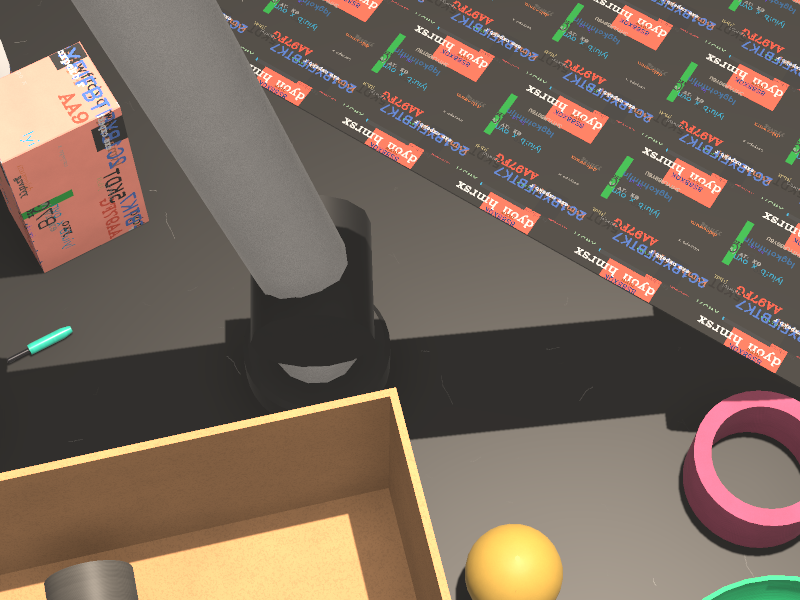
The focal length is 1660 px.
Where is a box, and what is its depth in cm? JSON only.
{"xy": [66, 158], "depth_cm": 115.5}
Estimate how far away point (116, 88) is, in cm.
133.8
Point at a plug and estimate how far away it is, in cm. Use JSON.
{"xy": [42, 343], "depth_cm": 122.8}
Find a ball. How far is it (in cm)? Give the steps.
Pixel: (513, 565)
Opposite edges: (466, 561), (560, 561)
Size in pixels = 560 - 466 = 94 px
Physical size: about 6.3 cm
Depth = focal length * physical size / size in pixels = 1660 * 6.3 / 94 = 111.3 cm
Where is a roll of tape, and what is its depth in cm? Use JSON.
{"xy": [710, 490], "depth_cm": 114.0}
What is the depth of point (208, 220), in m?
1.285
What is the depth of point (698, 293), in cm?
210.5
